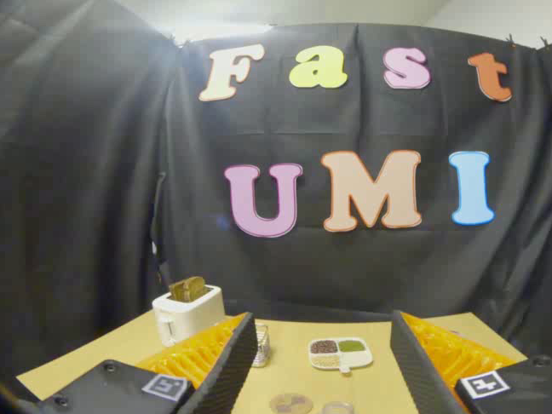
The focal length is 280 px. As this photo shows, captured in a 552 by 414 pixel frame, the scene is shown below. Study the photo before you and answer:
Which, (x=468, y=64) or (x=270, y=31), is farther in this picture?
(x=270, y=31)

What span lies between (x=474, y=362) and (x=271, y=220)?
96.4cm

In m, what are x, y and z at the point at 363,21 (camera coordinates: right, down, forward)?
(0.370, -1.061, 1.043)

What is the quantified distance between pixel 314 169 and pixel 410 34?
0.856 metres

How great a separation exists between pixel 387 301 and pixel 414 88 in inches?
36.89

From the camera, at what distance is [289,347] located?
0.643 m

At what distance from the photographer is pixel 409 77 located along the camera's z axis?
2.986 feet

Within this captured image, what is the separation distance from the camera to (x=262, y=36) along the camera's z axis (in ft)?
3.646

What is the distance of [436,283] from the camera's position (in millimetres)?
821

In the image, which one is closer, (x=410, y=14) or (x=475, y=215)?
(x=475, y=215)

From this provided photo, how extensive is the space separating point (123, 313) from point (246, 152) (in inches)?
35.48

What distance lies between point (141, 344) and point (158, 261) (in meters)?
0.531

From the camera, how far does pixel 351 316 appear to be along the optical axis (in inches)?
36.12

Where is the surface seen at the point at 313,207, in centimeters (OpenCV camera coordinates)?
(13.3, 0.2, 98.0)

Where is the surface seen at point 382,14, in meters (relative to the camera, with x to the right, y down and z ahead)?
(0.452, -1.100, 0.982)

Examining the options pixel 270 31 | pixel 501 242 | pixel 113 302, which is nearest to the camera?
pixel 501 242

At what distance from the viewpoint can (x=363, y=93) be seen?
0.959 metres

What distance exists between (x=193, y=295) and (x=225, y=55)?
119.3 cm

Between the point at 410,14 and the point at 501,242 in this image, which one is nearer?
the point at 501,242

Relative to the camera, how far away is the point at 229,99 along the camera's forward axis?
113.0cm

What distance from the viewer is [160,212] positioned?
114.5 centimetres

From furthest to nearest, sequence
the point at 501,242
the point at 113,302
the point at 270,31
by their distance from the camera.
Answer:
the point at 270,31 > the point at 113,302 > the point at 501,242

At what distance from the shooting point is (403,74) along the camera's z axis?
0.917m
